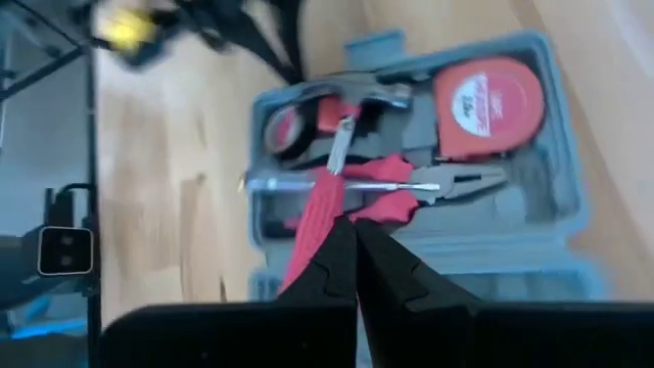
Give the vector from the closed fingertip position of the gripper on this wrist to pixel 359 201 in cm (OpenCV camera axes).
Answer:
(1.1, -0.7, 10.3)

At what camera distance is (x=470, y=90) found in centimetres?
19.7

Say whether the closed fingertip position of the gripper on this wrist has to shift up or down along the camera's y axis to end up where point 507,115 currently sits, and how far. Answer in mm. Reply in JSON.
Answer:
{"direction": "up", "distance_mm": 57}

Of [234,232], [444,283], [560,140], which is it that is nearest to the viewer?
[444,283]

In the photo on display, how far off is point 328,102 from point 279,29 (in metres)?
0.06

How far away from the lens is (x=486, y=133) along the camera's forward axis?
0.19 meters

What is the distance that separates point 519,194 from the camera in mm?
181

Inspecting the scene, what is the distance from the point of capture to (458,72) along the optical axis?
203 millimetres

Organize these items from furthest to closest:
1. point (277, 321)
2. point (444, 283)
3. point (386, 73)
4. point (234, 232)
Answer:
point (234, 232)
point (386, 73)
point (444, 283)
point (277, 321)

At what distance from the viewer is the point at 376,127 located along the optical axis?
0.22m

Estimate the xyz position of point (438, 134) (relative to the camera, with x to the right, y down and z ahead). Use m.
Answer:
(0.070, -0.030, 0.203)

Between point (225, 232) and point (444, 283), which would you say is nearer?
point (444, 283)

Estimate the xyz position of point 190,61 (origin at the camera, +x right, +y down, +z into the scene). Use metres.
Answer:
(-0.134, -0.122, 0.330)

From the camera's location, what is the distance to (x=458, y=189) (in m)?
0.19

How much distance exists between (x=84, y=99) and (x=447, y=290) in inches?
18.09

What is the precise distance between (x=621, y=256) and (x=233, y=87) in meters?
0.30

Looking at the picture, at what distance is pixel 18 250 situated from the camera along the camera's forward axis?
285 millimetres

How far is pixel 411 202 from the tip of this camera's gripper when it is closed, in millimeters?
100

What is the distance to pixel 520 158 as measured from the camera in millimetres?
184

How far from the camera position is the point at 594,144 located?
0.19 metres

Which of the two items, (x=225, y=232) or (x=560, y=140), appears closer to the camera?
(x=560, y=140)

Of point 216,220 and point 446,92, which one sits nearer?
point 446,92

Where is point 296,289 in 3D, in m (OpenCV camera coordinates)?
(-0.005, 0.020, 0.062)

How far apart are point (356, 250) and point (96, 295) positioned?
0.33 meters

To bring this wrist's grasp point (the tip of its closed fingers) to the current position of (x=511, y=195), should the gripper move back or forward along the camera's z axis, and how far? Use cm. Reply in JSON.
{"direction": "forward", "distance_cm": 7.3}

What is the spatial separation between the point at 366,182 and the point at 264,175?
75 mm

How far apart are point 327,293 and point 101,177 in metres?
0.37
